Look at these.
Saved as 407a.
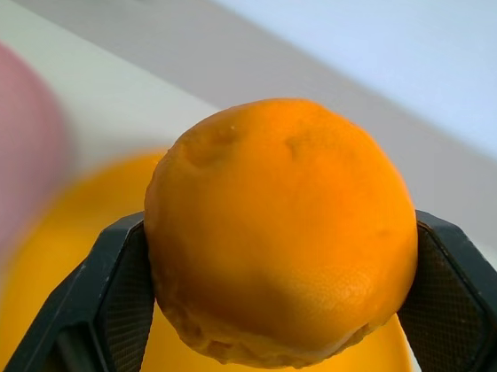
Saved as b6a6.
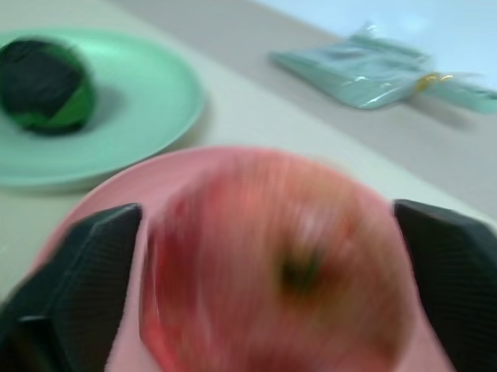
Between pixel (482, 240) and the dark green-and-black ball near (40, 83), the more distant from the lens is the dark green-and-black ball near (40, 83).
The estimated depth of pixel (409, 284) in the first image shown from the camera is 7.7 cm.
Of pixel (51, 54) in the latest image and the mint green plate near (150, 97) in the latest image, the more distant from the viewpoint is the mint green plate near (150, 97) in the latest image.
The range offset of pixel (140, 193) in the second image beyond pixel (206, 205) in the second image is 9.9 cm.
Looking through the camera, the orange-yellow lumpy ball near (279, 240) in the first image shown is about 6.4 cm away.
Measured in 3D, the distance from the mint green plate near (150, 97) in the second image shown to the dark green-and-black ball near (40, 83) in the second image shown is 8.8 cm.
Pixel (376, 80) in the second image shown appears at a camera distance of 33.6 cm.
